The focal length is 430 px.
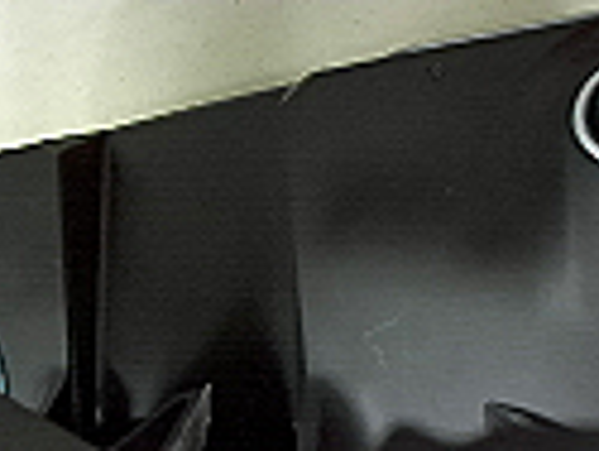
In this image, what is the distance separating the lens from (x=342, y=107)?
252 millimetres

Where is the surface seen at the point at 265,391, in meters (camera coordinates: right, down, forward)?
(-0.023, 0.113, 0.295)

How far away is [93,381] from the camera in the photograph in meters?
0.34

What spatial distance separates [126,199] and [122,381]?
0.486 ft

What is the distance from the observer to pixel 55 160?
1.097 feet

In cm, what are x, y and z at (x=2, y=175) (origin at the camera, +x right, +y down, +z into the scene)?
(-24.9, -4.2, 35.2)

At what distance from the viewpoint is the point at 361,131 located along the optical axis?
249 millimetres

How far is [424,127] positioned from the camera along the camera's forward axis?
0.24 meters

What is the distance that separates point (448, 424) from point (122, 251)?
26.9 centimetres

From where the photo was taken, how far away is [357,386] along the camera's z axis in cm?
24.8

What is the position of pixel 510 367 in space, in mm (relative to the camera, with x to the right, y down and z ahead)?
(108, 73, 227)

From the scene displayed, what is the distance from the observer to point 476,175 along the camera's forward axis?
9.05 inches

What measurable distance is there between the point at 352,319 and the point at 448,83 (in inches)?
5.46

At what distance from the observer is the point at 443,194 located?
235 millimetres

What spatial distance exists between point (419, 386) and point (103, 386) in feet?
0.82

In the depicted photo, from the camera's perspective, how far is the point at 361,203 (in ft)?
0.82

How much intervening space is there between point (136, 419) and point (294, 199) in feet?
0.73

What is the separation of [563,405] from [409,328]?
0.08 metres

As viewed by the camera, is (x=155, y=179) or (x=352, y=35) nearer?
(x=155, y=179)

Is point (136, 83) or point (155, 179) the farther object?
point (136, 83)

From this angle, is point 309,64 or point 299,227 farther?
point 309,64

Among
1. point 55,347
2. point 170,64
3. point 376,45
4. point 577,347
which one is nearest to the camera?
point 577,347

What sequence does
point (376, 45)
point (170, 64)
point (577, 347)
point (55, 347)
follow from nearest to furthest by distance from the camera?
point (577, 347) → point (55, 347) → point (376, 45) → point (170, 64)
